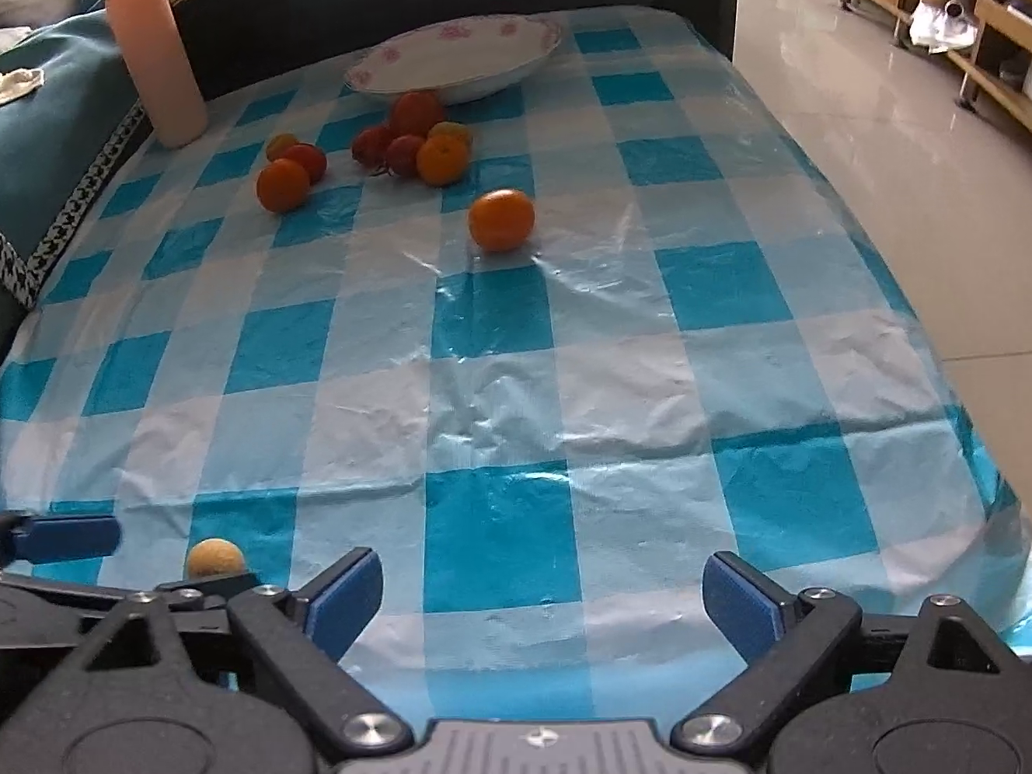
If you crop this photo from the top edge downward, is the orange at pixel column 500, row 219 the last of the two to be cut away, compared with the pink cylinder at pixel column 138, row 12?
=> yes
If a cursor moved straight across the picture from left to right, would it pass the orange at pixel column 500, row 219 before the pink cylinder at pixel column 138, row 12?
=> no
Which side of the photo, bottom or top, should a crop start from so that the orange at pixel column 500, row 219 disappears before the pink cylinder at pixel column 138, row 12?
=> bottom
Suppose a coordinate system puts the orange at pixel column 500, row 219 at a higher x than the pink cylinder at pixel column 138, row 12. Toward which image side, right or left, does x increase?
=> right
